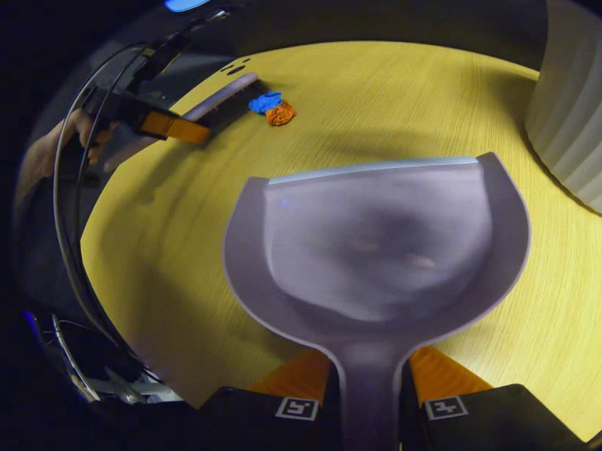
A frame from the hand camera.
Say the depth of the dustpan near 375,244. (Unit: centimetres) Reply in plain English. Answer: The range from the camera to the dustpan near 375,244 is 14.9 cm.
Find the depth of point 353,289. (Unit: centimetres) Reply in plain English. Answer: The distance from the camera to point 353,289 is 14.4 cm.
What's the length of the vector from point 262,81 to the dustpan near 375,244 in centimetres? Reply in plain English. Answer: As the crow flies, point 262,81 to the dustpan near 375,244 is 40.5 cm.
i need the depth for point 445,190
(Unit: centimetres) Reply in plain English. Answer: Seen from the camera, point 445,190 lies at a depth of 14.0 cm.
